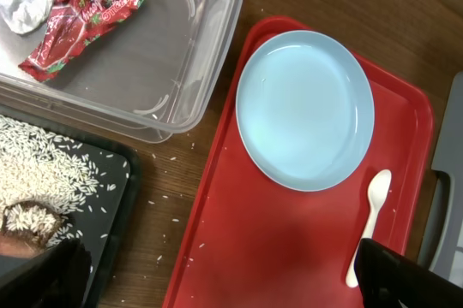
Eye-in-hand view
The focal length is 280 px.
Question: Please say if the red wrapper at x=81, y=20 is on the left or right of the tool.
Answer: left

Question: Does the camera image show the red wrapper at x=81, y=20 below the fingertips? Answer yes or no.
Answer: no

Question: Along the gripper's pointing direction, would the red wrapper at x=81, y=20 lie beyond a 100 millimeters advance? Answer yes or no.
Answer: yes

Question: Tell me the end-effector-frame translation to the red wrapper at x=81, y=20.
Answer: left by 127 millimeters, up by 72 millimeters and forward by 206 millimeters

